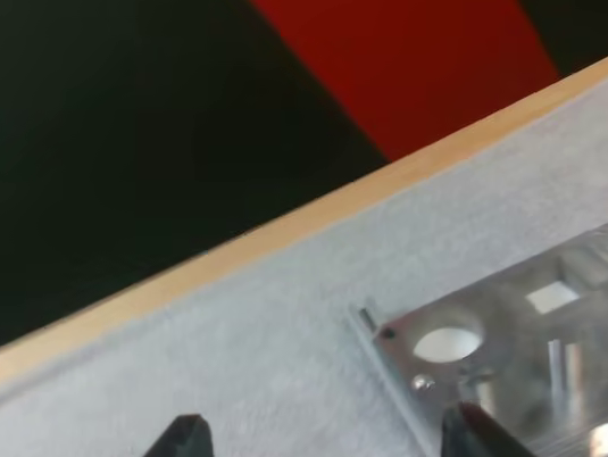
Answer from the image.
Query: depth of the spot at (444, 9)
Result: around 95.9 centimetres
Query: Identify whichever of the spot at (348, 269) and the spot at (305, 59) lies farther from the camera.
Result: the spot at (305, 59)
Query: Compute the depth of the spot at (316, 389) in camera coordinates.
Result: around 49.4 centimetres
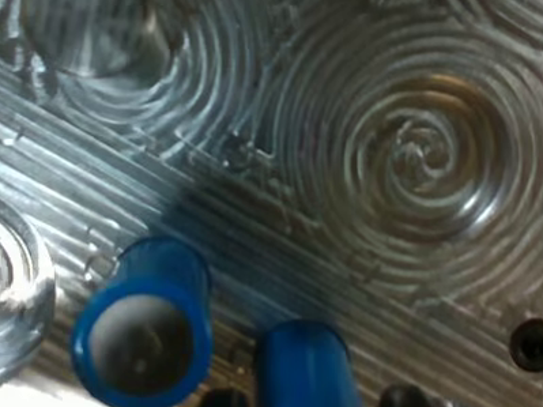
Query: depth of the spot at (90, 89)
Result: around 14.5 centimetres
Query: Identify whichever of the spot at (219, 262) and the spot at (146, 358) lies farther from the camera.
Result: the spot at (219, 262)
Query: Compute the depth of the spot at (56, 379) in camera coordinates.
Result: around 15.2 centimetres
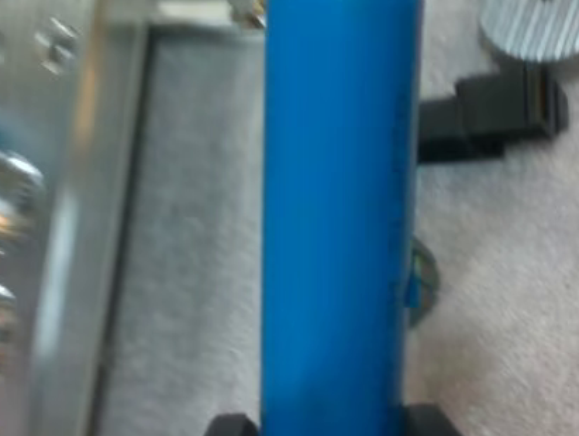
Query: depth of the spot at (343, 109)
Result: around 8.0 centimetres
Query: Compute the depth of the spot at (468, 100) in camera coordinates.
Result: around 30.3 centimetres
